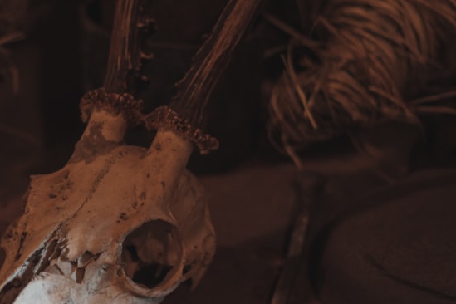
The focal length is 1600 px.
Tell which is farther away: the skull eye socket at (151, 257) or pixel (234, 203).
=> Pixel (234, 203).
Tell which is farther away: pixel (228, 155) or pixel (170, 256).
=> Pixel (228, 155).
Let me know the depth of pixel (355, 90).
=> 1.062 m.
